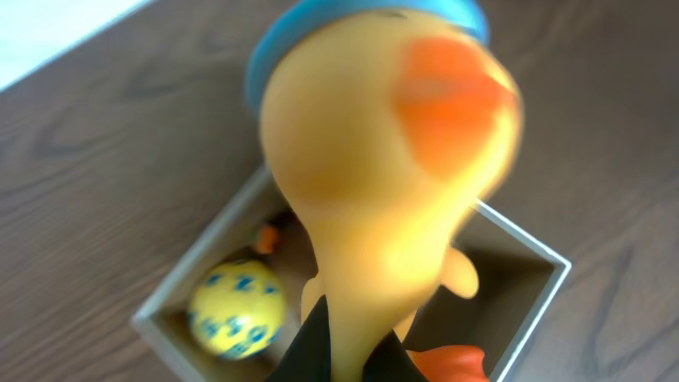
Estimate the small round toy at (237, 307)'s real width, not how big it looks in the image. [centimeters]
Around 6 centimeters across.
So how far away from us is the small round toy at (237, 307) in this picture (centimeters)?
That's 22 centimeters.
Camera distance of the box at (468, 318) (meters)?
Somewhere near 0.27 meters.
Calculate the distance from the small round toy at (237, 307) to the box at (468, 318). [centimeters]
~18 centimeters
